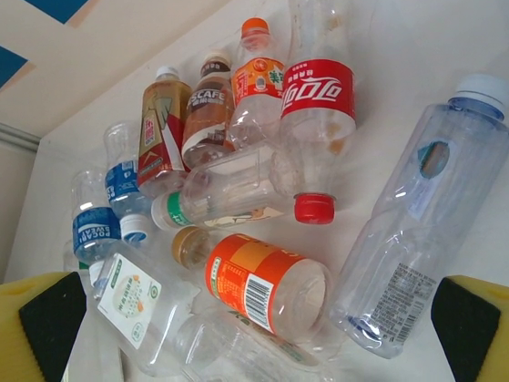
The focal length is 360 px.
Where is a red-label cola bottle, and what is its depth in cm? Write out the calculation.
Pixel: (319, 126)
Endpoints: (284, 91), (353, 97)
Span in the image = √((353 − 284)² + (97 − 91)²) = 69 px
Actual span ≈ 5.6 cm
Depth = focal length × actual span ÷ span in the image = 360 × 5.6 ÷ 69 = 29.2 cm
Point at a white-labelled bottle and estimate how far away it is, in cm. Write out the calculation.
Pixel: (438, 186)
Endpoints: (356, 342), (495, 78)
Span in the image = √((495 − 356)² + (342 − 78)²) = 298 px
Actual span ≈ 19.0 cm
Depth = focal length × actual span ÷ span in the image = 360 × 19.0 ÷ 298 = 23.0 cm
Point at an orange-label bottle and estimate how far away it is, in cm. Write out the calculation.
Pixel: (248, 267)
Endpoints: (236, 309), (263, 241)
Span in the image = √((263 − 236)² + (309 − 241)²) = 73 px
Actual span ≈ 5.4 cm
Depth = focal length × actual span ÷ span in the image = 360 × 5.4 ÷ 73 = 26.6 cm
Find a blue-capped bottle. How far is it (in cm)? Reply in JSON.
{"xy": [130, 204], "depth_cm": 41.4}
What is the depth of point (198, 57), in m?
0.51
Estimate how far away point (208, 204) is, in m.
0.32
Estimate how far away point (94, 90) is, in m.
0.69
